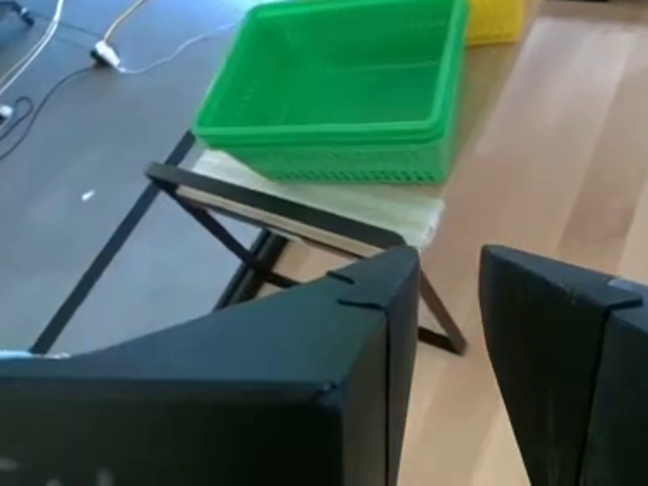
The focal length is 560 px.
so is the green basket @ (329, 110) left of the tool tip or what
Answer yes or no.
yes
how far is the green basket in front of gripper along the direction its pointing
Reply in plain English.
Depth-wise, along the approach, the green basket lies in front of the fingers by 29.9 centimetres.
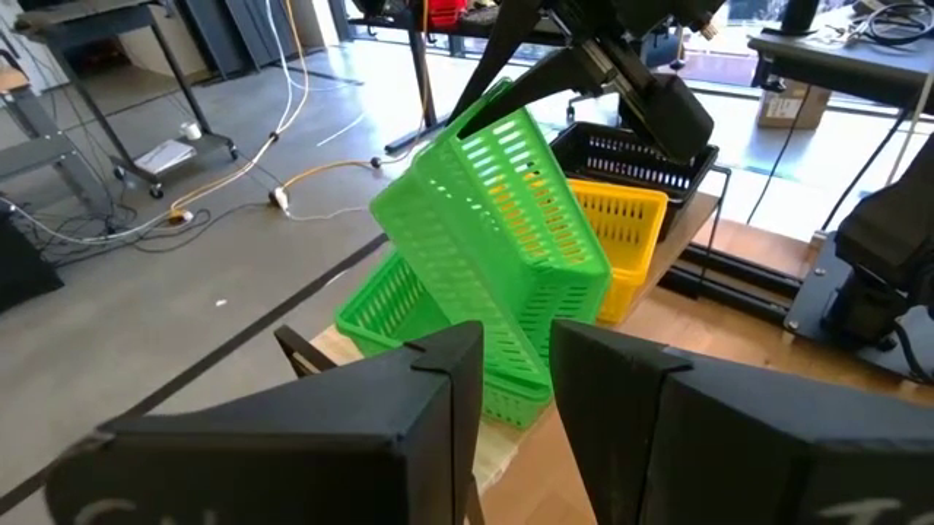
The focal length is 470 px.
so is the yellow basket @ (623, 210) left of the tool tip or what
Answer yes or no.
no
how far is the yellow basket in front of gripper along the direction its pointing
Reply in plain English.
Depth-wise, along the approach, the yellow basket lies in front of the fingers by 32.1 centimetres.
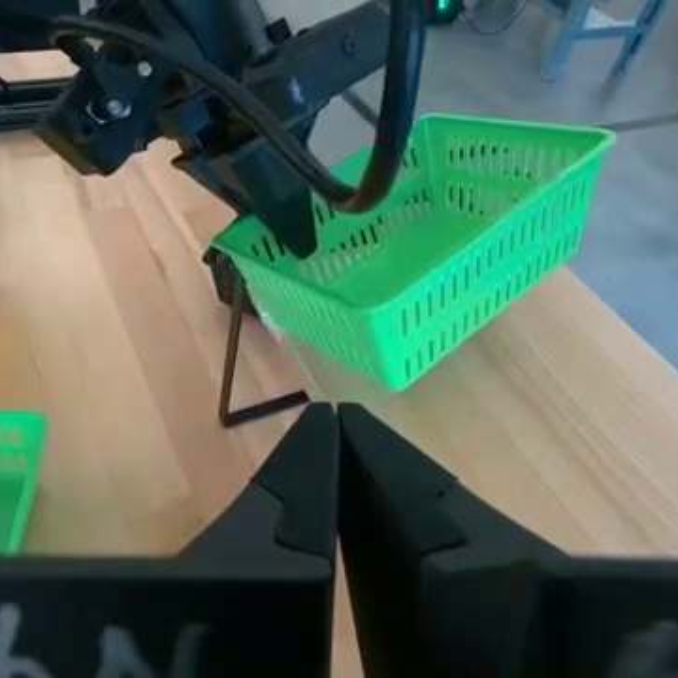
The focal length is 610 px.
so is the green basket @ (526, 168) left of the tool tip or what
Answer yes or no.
no
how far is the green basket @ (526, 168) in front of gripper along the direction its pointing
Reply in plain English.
Depth-wise, along the approach, the green basket @ (526, 168) lies in front of the fingers by 24.3 centimetres.
